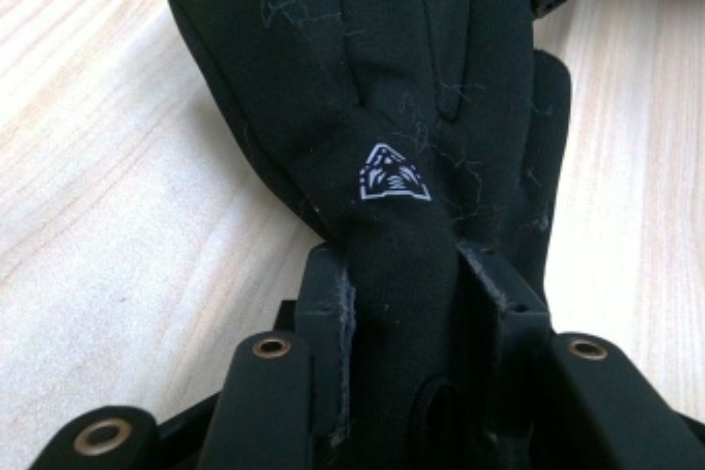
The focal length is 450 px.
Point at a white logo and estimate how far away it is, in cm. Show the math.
Location: (387, 177)
Edges: (362, 171), (416, 171)
Apparent span = 416 − 362 = 54 px
Actual span ≈ 1.1 cm
Distance from the camera = focal length × actual span / apparent span = 450 × 1.1 / 54 = 9.2 cm
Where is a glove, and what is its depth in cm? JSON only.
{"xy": [373, 92], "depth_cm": 9.5}
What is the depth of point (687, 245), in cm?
15.7
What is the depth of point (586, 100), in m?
0.172
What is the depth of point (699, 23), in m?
0.210
